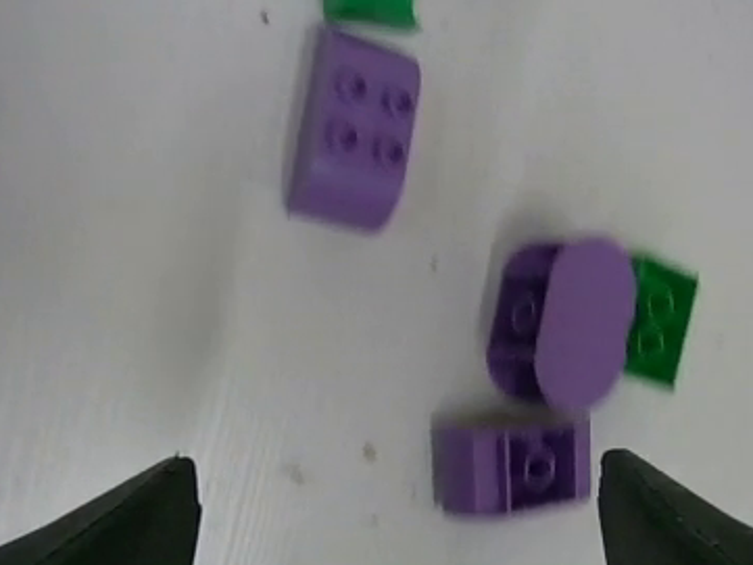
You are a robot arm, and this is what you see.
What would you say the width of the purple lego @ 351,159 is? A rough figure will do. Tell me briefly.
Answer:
The purple lego @ 351,159 is approximately 3 centimeters in width.
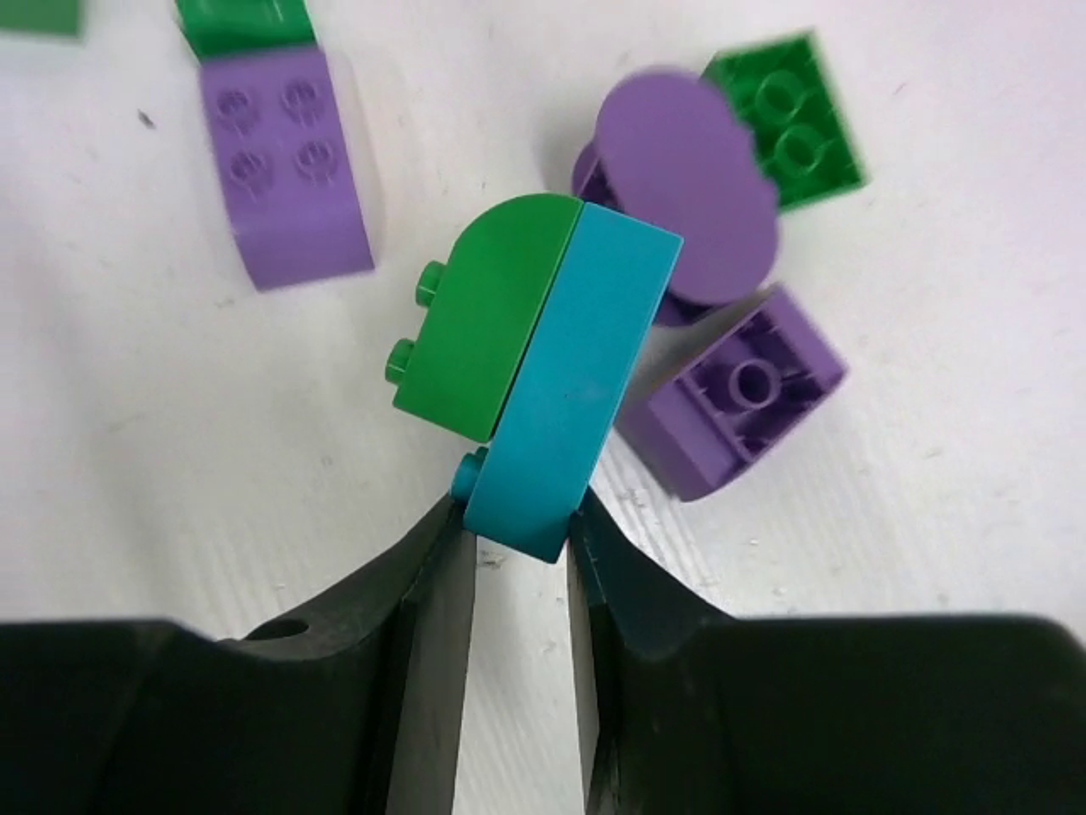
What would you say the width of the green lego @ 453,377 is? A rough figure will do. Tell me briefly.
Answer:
The green lego @ 453,377 is approximately 2 centimeters in width.
